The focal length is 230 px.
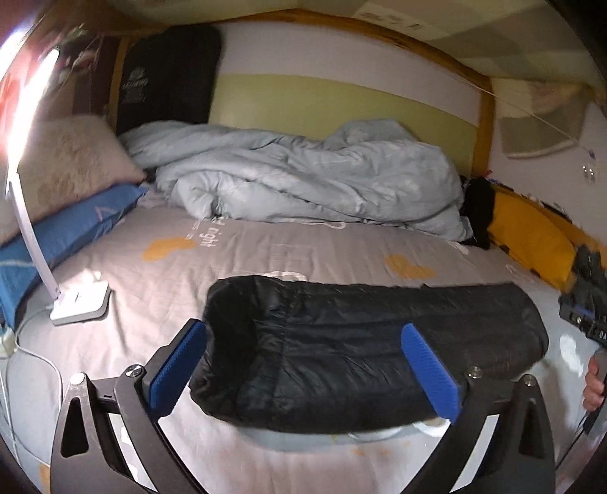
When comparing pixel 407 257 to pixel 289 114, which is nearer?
pixel 407 257

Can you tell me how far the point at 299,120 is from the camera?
914 millimetres

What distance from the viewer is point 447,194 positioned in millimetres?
691

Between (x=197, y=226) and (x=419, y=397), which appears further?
(x=197, y=226)

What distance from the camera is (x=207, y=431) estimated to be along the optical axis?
0.566ft

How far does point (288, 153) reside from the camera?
0.750 m

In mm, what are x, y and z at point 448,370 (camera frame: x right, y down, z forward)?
(54, 43, 66)

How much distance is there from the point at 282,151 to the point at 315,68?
49.6cm

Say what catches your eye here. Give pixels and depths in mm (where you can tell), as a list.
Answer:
- crumpled pale blue duvet (303, 175): 684 mm
- grey printed sheet (265, 247): 560 mm
- black quilted puffer jacket (364, 349)

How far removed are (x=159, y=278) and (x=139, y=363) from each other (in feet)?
0.648

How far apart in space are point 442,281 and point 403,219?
27.7 centimetres

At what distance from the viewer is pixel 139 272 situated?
1.265 ft

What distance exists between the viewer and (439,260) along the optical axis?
1.913ft

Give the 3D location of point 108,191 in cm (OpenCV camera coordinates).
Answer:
(-63.2, -20.4, 54.1)

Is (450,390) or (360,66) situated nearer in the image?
(450,390)

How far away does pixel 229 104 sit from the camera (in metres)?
0.847

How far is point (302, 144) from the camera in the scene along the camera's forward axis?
80.2 centimetres

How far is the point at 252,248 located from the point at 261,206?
0.505 ft
